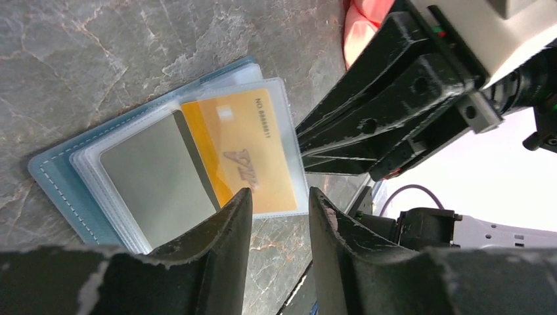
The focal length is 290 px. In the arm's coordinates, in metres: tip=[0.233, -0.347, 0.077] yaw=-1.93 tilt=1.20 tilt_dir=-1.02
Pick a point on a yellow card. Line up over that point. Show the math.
Yellow card: at (240, 154)
Spot straight below the gripper: (209, 186)
Error right in the image ≈ 0.004 m
Error up in the image ≈ 0.020 m
Image right, in the arm's axes = (cos(yaw), sin(yaw)) = (cos(-1.93), sin(-1.93)) = (-0.352, -0.936)
Image up, in the arm's axes = (-sin(yaw), cos(yaw)) = (0.936, -0.352)
Move = error right × image right + error up × image up = 0.004 × (-0.352, -0.936) + 0.020 × (0.936, -0.352) = (0.017, -0.011) m
Target = tip + move = (0.233, -0.347) + (0.017, -0.011) = (0.250, -0.358) m
Distance to move = √(0.017² + (-0.011)²) = 0.02025 m
Lined up to begin with (within 0.02 m)? 0.02025 ≥ 0.02, so no
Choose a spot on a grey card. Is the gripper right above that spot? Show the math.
Grey card: at (154, 178)
Spot straight below the gripper: (209, 186)
Error right in the image ≈ -0.039 m
Error up in the image ≈ 0.010 m
Image right, in the arm's axes = (cos(yaw), sin(yaw)) = (cos(-1.93), sin(-1.93)) = (-0.352, -0.936)
Image up, in the arm's axes = (-sin(yaw), cos(yaw)) = (0.936, -0.352)
Move = error right × image right + error up × image up = -0.039 × (-0.352, -0.936) + 0.010 × (0.936, -0.352) = (0.023, 0.033) m
Target = tip + move = (0.233, -0.347) + (0.023, 0.033) = (0.256, -0.314) m
Distance to move = √(0.023² + 0.033²) = 0.040 m
Lined up (within 0.02 m)? 0.040 ≥ 0.02, so no
